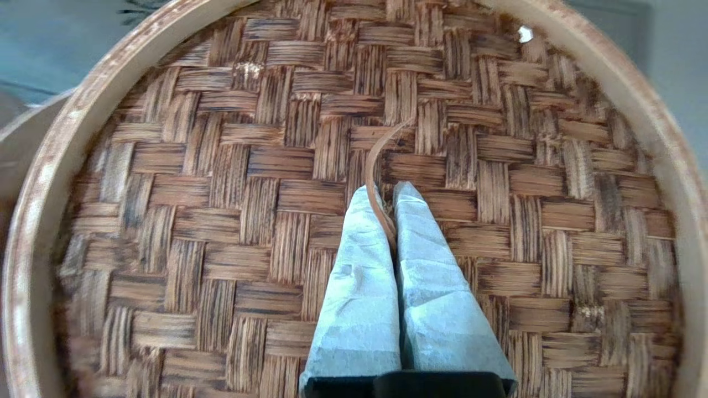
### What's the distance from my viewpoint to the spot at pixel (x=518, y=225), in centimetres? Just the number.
14.9

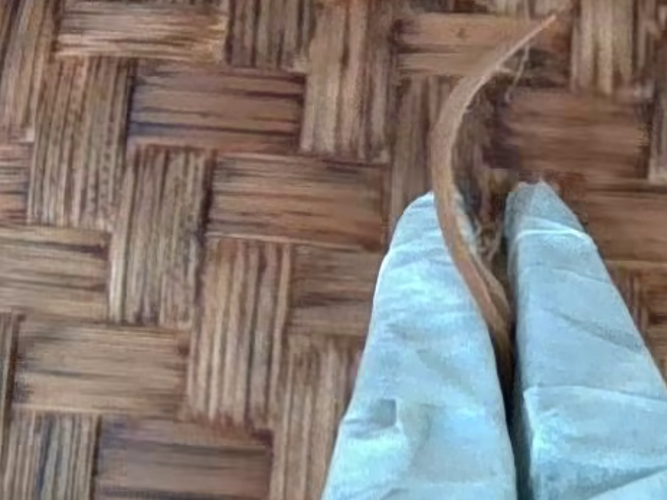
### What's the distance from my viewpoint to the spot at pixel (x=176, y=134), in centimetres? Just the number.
16.0

